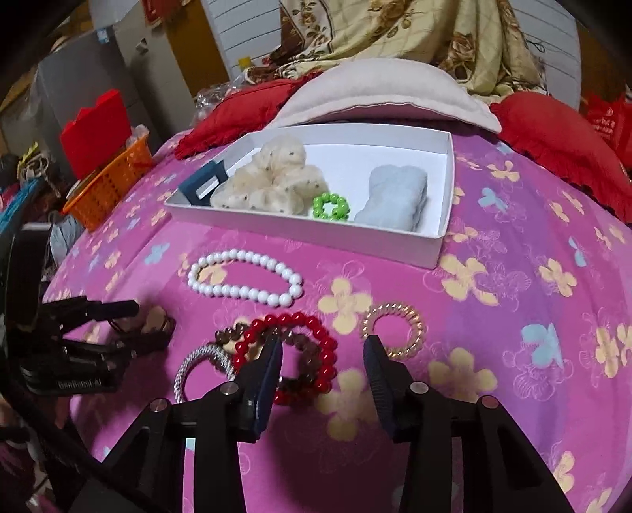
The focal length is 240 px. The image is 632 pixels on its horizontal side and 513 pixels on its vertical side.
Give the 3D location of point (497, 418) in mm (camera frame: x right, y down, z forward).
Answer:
(59, 46, 54)

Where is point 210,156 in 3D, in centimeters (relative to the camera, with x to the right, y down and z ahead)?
(-23.6, -27.1, 44.5)

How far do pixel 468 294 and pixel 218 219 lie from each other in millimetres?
246

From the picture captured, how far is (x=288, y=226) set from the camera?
7.79 inches

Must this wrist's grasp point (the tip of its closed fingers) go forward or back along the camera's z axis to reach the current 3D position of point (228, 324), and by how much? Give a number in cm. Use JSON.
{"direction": "forward", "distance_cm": 4.8}

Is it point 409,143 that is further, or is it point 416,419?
point 409,143

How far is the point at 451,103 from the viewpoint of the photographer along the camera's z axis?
0.264 m

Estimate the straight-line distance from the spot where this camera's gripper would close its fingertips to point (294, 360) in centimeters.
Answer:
2.9

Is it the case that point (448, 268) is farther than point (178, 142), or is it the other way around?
point (178, 142)

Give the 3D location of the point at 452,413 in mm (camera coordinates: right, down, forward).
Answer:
(46, 46, 66)

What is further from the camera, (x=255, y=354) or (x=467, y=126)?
(x=467, y=126)

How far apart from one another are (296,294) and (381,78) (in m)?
0.390

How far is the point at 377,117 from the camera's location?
35.8cm

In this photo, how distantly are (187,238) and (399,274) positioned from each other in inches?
9.56

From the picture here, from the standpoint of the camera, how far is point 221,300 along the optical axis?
0.633ft

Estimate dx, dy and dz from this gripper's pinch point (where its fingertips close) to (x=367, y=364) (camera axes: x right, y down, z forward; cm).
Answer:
(2.3, 0.4, -1.8)

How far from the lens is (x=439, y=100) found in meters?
0.270

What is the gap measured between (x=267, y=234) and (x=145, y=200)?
0.402 meters

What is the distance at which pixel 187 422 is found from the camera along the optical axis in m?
0.064

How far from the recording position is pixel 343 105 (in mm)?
333

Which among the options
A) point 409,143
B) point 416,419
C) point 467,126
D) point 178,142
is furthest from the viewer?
point 178,142

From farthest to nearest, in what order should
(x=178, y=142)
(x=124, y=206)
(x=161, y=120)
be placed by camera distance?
(x=161, y=120) > (x=178, y=142) > (x=124, y=206)

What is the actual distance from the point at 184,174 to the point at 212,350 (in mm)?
442

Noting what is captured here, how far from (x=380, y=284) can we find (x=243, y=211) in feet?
0.437

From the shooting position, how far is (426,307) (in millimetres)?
151

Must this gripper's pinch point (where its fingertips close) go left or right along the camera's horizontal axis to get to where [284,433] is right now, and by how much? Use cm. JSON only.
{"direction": "left", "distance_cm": 2.1}

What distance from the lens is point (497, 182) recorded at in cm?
21.0
